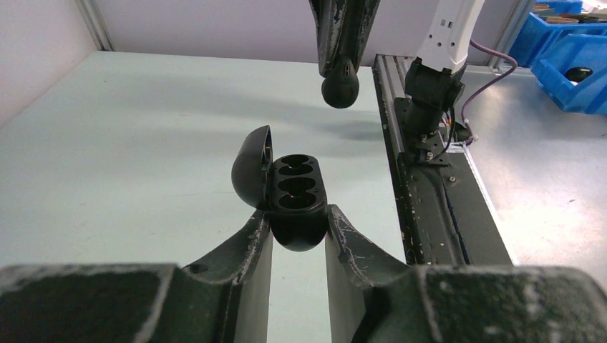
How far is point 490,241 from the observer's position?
16.75 inches

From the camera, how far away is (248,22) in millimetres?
769

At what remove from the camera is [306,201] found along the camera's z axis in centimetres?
12.7

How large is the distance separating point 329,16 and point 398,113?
0.526 meters

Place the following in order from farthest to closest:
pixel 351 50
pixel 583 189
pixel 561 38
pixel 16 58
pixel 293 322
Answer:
pixel 561 38 > pixel 16 58 > pixel 583 189 > pixel 293 322 > pixel 351 50

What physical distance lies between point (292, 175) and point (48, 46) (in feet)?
2.620

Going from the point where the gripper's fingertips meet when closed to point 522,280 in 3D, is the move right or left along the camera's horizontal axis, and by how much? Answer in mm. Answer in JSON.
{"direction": "right", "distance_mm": 25}

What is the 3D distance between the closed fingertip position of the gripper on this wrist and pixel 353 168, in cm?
38.4

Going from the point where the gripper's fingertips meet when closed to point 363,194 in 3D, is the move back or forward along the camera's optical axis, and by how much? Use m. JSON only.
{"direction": "forward", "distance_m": 0.337}

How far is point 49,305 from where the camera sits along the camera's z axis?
3.1 cm

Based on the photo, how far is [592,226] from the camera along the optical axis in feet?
1.507

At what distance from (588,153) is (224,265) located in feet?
2.445

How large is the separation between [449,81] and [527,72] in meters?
0.492

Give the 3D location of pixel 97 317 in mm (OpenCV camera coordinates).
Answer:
(-21, 15, 31)

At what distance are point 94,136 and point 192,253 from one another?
12.87 inches

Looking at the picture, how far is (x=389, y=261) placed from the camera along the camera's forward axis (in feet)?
0.267

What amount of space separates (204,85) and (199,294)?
2.311 ft

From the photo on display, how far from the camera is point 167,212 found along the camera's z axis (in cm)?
44.6

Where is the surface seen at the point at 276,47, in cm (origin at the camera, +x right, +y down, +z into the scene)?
(-7.7, -32.9, 81.1)

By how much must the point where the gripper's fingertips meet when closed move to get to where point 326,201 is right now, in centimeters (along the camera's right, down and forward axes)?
(1.0, -0.7, -2.2)

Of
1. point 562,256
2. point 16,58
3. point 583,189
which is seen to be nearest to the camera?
point 562,256

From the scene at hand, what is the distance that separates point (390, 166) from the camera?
53.9 cm

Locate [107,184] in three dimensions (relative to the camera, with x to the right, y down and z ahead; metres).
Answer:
(-0.311, 0.020, 0.478)

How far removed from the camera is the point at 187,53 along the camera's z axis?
0.835 metres

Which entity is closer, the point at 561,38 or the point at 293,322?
the point at 293,322

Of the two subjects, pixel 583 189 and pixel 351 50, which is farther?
pixel 583 189

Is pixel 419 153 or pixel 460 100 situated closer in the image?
pixel 419 153
